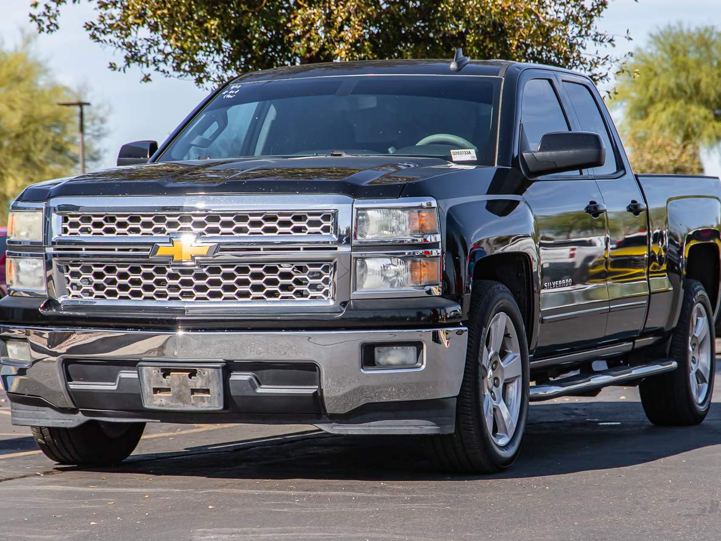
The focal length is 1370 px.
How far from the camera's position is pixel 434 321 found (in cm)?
571

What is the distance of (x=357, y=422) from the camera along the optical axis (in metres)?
5.81

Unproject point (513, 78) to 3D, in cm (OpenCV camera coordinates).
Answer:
(80, -101, 721)

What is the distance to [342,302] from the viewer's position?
569 centimetres

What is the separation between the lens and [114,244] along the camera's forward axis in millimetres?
5981

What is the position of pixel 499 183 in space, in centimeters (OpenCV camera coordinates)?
(66, -41, 649)

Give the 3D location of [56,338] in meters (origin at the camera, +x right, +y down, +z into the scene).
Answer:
(-1.34, 0.30, 6.03)

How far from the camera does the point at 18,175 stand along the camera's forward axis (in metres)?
54.4

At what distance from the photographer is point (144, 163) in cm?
725

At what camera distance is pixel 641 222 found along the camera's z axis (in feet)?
26.4

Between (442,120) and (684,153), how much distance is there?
55390 mm

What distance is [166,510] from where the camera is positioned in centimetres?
550

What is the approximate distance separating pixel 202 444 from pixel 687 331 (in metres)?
3.16

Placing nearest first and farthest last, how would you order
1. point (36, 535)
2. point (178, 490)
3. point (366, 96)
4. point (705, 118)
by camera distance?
point (36, 535) → point (178, 490) → point (366, 96) → point (705, 118)

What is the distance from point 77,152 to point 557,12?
4187cm

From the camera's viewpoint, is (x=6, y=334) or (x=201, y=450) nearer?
(x=6, y=334)

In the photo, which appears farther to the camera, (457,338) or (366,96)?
(366,96)

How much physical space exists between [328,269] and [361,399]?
0.56m

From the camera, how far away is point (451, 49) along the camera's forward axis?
52.8 feet

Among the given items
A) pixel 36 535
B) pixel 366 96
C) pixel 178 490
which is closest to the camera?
pixel 36 535

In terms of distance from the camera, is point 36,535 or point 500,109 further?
point 500,109

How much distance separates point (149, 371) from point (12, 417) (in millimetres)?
886

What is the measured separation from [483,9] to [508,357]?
9.48 m
